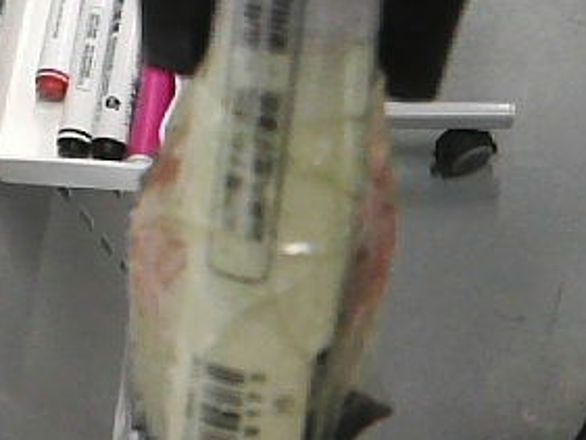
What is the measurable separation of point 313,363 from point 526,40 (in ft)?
3.800

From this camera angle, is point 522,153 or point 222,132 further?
point 522,153

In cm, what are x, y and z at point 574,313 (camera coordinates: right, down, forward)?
(28.5, 9.6, 106.5)

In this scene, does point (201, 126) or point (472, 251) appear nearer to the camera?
point (201, 126)

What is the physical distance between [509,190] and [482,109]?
0.096m

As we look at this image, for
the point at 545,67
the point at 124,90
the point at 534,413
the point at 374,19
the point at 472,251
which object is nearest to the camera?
the point at 374,19

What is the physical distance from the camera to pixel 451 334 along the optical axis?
106.7 cm

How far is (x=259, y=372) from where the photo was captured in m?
0.093

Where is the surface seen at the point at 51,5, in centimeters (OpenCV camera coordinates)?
(-11.3, -10.0, 47.5)

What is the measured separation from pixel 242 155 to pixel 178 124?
1.2 cm

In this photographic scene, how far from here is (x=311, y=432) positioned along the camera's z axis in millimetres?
98

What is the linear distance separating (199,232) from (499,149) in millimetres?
1085

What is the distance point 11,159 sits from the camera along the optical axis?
429 mm

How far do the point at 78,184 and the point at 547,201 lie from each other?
0.764 meters

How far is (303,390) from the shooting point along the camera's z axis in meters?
0.095

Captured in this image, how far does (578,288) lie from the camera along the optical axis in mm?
1076

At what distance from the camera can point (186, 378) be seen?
0.313ft

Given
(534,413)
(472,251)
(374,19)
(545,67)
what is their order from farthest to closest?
(545,67)
(472,251)
(534,413)
(374,19)

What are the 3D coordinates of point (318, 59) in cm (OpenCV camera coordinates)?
(0.2, -1.3, 8.6)

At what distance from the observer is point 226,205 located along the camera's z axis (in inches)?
3.55

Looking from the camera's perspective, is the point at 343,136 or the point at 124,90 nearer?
the point at 343,136

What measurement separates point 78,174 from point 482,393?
691 millimetres

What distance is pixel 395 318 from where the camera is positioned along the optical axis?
1080 millimetres
